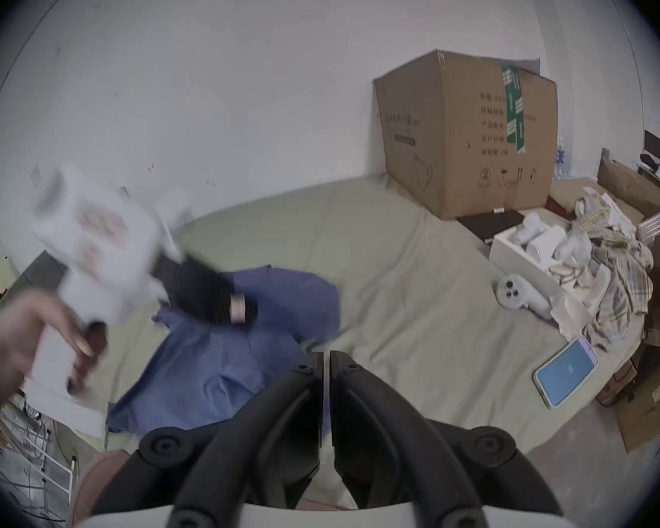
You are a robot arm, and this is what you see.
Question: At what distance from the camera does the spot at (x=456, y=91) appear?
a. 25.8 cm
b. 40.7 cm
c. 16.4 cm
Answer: b

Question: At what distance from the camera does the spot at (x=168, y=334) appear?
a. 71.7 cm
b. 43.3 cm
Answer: b

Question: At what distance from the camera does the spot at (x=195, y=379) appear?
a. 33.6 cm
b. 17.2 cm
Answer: a

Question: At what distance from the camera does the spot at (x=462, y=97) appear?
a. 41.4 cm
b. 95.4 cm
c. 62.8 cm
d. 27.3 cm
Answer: a

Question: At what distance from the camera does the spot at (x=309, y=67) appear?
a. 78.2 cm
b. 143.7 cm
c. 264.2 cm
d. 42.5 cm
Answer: a

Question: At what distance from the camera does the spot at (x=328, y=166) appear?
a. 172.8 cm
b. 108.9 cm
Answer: b

